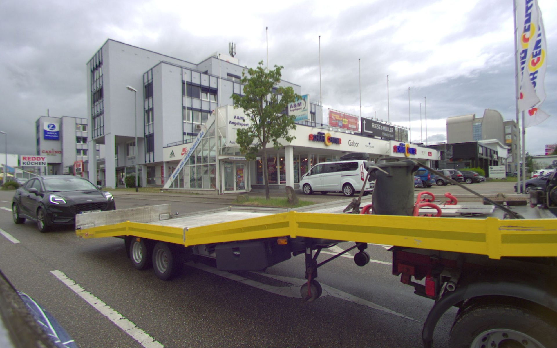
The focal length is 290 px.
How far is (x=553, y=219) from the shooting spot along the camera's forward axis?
2083 millimetres

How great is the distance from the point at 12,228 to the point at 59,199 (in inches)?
91.2

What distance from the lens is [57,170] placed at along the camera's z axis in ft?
246

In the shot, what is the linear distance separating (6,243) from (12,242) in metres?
0.11

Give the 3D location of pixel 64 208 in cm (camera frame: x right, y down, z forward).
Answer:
(-551, 89, 761)

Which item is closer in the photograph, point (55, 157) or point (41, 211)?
point (41, 211)

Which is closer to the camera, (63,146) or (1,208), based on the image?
(1,208)

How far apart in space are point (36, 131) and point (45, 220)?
8936 centimetres

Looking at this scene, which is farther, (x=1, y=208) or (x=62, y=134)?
(x=62, y=134)

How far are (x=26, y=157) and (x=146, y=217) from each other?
59764 millimetres

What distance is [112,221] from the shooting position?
6439 millimetres

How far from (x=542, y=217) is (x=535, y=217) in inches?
6.7

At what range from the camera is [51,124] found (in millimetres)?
70079

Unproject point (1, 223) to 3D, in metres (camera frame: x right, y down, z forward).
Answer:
(-8.94, 1.60, 9.48)

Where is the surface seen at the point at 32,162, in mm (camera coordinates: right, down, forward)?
(-42969, -1873, 51413)

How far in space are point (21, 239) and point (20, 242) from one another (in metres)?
0.60

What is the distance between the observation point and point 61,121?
236 feet

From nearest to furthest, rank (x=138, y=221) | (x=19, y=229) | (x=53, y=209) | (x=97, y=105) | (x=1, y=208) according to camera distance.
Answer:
(x=138, y=221) → (x=53, y=209) → (x=19, y=229) → (x=1, y=208) → (x=97, y=105)

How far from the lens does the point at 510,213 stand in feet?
6.74

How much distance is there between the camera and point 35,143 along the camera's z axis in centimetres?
7571

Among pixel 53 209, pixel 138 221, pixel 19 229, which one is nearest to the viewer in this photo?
pixel 138 221

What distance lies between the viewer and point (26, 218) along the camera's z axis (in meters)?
8.52
